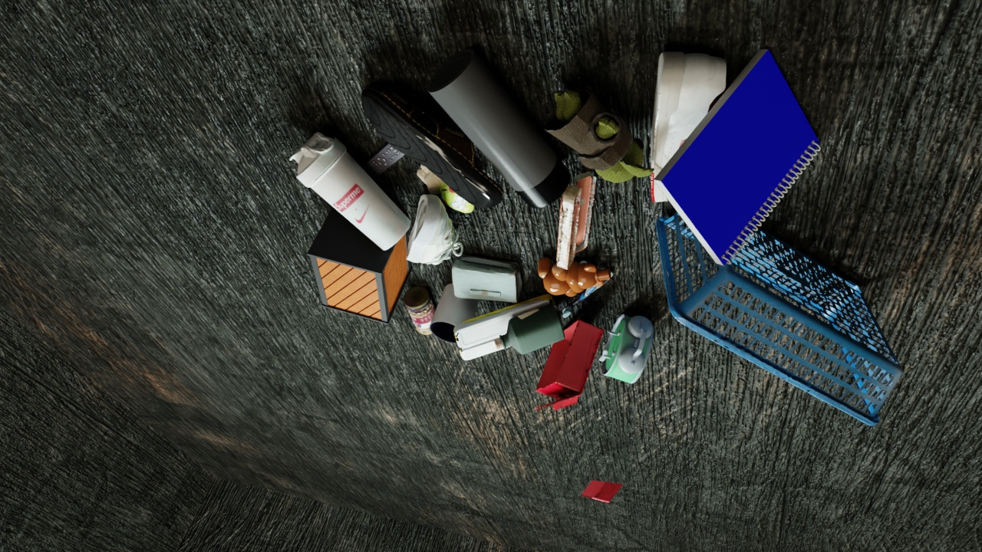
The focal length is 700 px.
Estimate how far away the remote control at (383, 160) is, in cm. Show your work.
Edges: (372, 170), (396, 149)
Physical size parallel to the image plane: about 5.4 cm
Apparent size = sqrt((396 - 372)^2 + (170 - 149)^2) = 32 px
Distance from the camera = focal length * physical size / apparent size = 700 * 5.4 / 32 = 118.1 cm
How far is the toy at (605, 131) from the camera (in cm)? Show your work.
Edges: (557, 91), (647, 177)
Physical size parallel to the image plane: about 16.8 cm
Apparent size = sqrt((647 - 557)^2 + (177 - 91)^2) = 124 px
Distance from the camera = focal length * physical size / apparent size = 700 * 16.8 / 124 = 94.8 cm
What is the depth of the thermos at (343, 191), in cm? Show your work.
Edges: (303, 144), (400, 240)
Physical size parallel to the image plane: about 23.1 cm
Apparent size = sqrt((400 - 303)^2 + (240 - 144)^2) = 136 px
Distance from the camera = focal length * physical size / apparent size = 700 * 23.1 / 136 = 118.9 cm
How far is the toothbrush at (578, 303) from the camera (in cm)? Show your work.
Edges: (609, 270), (561, 319)
Physical size parallel to the image plane: about 12.9 cm
Apparent size = sqrt((609 - 561)^2 + (319 - 270)^2) = 69 px
Distance from the camera = focal length * physical size / apparent size = 700 * 12.9 / 69 = 130.9 cm
